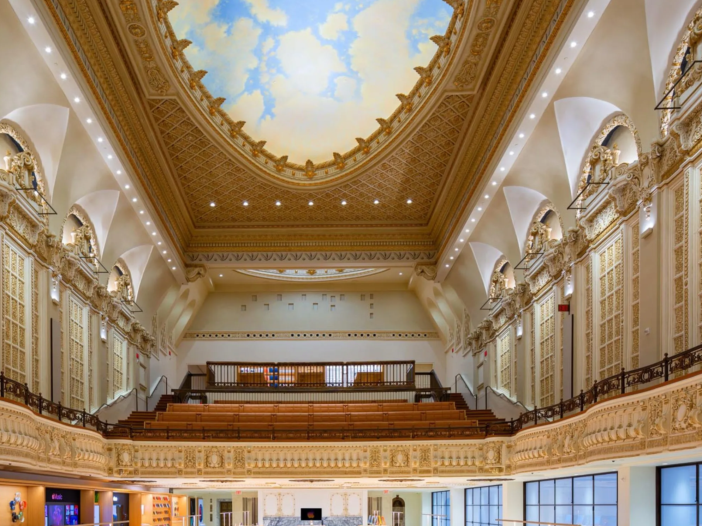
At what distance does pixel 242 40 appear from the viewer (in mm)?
23596

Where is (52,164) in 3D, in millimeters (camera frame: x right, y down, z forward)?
(-6887, -2285, 18546)

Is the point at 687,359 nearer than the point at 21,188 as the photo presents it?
Yes

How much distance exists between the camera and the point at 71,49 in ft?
50.6

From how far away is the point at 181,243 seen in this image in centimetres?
2966

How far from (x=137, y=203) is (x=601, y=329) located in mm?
12971

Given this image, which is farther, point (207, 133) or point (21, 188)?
point (207, 133)

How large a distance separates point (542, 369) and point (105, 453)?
11514 millimetres

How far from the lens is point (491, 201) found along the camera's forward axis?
2347 cm

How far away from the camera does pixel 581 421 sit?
593 inches

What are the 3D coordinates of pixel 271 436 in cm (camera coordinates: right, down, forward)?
(-203, 441, 2067)

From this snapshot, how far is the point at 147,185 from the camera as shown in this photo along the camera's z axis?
75.9 ft

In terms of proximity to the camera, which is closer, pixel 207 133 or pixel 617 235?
pixel 617 235

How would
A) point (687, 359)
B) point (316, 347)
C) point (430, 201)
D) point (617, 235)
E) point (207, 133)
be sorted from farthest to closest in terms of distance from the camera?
point (316, 347), point (430, 201), point (207, 133), point (617, 235), point (687, 359)

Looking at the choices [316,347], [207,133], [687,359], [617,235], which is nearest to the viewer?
[687,359]

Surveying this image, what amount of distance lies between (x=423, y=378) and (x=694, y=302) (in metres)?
21.5

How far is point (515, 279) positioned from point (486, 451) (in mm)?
6751

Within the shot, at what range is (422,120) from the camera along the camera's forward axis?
2286cm

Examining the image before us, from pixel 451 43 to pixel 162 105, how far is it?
305 inches

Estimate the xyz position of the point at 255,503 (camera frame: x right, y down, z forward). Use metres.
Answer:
(-4.30, 10.80, 36.34)

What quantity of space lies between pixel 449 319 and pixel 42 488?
19.0m

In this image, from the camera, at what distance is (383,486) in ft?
90.5

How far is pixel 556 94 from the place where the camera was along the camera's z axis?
56.7 ft
